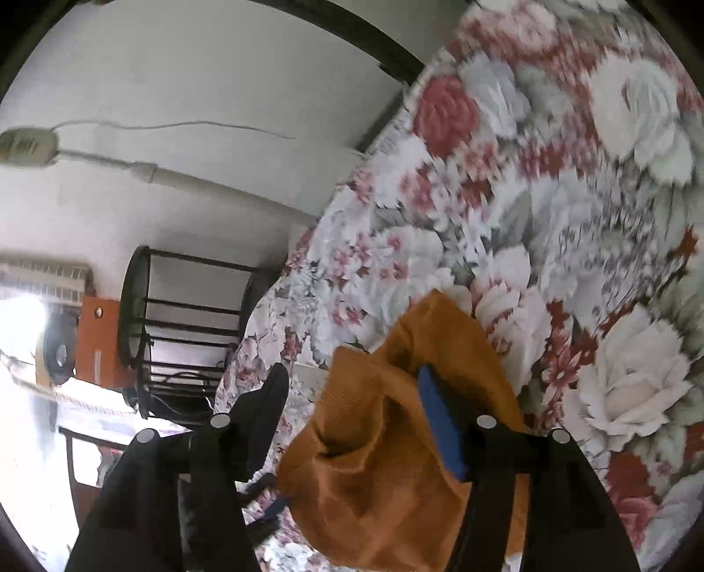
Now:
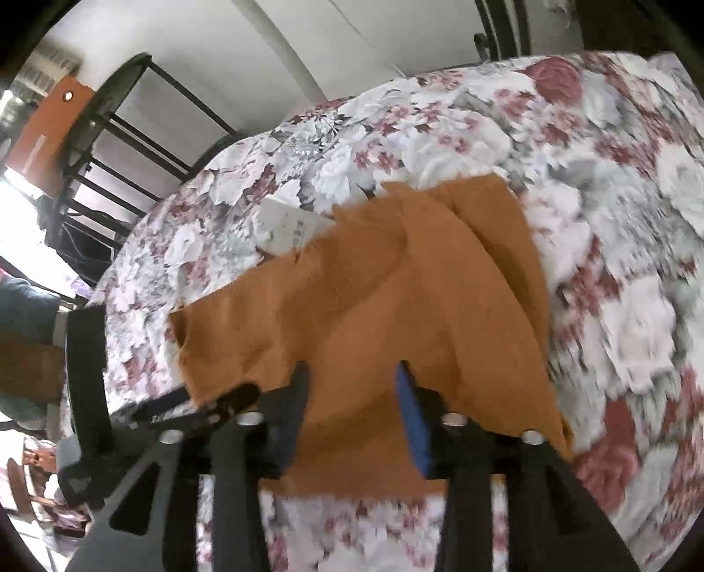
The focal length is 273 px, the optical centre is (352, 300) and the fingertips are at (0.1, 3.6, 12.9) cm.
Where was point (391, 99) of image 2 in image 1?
[338, 228]
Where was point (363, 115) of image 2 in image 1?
[325, 258]
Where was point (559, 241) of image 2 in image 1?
[521, 320]
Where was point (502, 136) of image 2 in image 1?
[426, 237]
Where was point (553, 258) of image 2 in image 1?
[520, 344]
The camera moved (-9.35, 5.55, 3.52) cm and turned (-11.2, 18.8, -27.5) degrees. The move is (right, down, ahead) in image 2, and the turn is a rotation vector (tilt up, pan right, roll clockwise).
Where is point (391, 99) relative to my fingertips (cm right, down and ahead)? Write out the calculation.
In image 1: (338, 228)
Lens distortion: too large to triangulate
Depth by eye ≈ 21.8 cm
Right of the camera ≈ 3.9 cm
Down from the camera ≈ -20.2 cm
From the fingertips = (right, down, depth) - fingertips = (3.9, -20.2, 21.8) - (0.1, 3.6, 12.9) = (3.8, -23.8, 8.9) cm
If I closed now, would that point be between the fingertips? no
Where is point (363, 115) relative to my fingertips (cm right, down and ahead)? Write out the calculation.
In image 1: (325, 258)
Lens distortion: large, but it has little effect on this depth
Corrected for the turn = (325, 258) rotated by (11.2, -18.8, 27.5) degrees = (268, 165)
Parallax in x = 268 - 363 = -95 px
Pixels from centre = 268 - 352 = -84 px
Depth = (focal length · move right - pixels from centre · move ahead) / parallax = (273 · (-9.35) - (-84) · 3.52) / (-95) = (-2552.55 - (-295.68)) / (-95) = -2256.87 / (-95) = 23.8 cm
Right of the camera ≈ 1.2 cm
Down from the camera ≈ -19.4 cm
From the fingertips = (right, down, depth) - fingertips = (1.2, -19.4, 23.8) - (0.1, 3.6, 12.9) = (1.1, -23.0, 10.9) cm
If I closed now, would that point be between the fingertips? no
